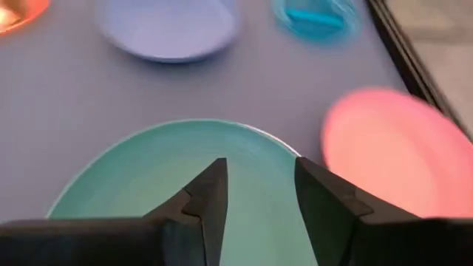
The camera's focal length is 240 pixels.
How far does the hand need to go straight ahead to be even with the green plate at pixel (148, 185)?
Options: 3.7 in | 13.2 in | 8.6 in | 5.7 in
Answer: 3.7 in
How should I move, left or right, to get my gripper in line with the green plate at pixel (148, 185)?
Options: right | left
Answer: left
